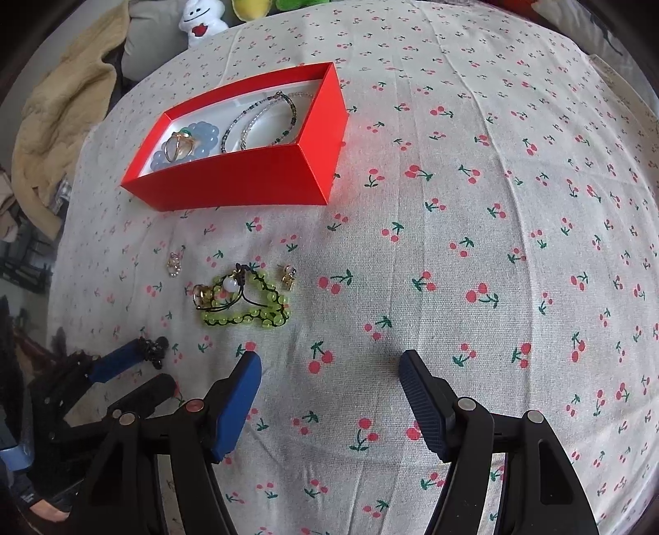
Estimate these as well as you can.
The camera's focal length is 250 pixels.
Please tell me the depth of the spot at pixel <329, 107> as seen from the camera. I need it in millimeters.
129mm

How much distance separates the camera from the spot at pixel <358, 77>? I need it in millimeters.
175mm

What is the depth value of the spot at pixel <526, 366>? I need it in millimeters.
100mm

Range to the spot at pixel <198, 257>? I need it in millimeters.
167mm

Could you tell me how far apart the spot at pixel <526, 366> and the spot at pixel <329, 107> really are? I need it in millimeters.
189mm

